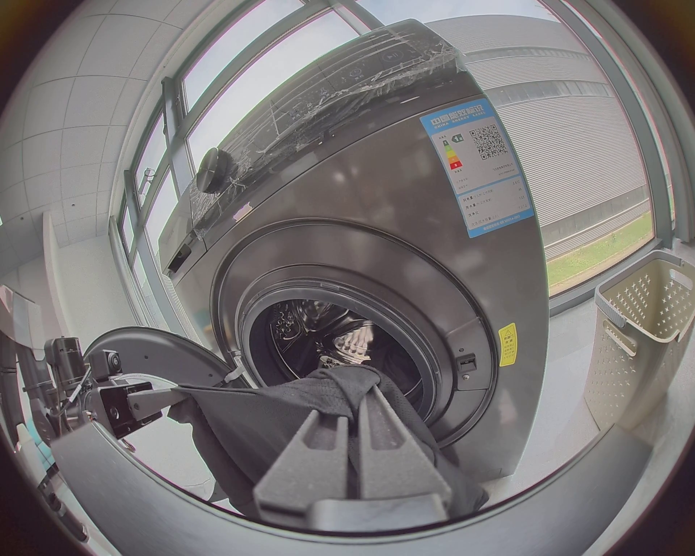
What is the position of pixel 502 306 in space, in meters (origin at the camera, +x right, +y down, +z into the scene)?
(0.147, 0.027, 0.147)

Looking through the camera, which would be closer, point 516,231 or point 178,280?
point 516,231

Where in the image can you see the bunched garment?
(289, 421)

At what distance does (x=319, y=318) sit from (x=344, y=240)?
0.472m

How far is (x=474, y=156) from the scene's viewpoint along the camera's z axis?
0.387 ft

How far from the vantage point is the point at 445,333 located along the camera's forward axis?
181 millimetres

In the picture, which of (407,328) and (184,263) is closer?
(407,328)

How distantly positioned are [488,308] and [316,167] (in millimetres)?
210

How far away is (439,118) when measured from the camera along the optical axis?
11.6 centimetres

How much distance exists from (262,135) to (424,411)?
396 millimetres

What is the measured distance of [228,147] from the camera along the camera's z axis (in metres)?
0.181

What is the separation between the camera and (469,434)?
7.96 inches

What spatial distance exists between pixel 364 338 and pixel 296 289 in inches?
16.13

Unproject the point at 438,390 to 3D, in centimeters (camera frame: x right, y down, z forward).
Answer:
(11.5, 14.3, 20.2)

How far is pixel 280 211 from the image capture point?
0.185m

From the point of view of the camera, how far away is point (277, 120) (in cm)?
15.0

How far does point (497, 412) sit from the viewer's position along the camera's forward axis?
179mm

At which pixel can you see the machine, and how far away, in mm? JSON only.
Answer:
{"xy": [518, 290], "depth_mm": 138}

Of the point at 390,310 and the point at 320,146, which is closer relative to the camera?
the point at 320,146
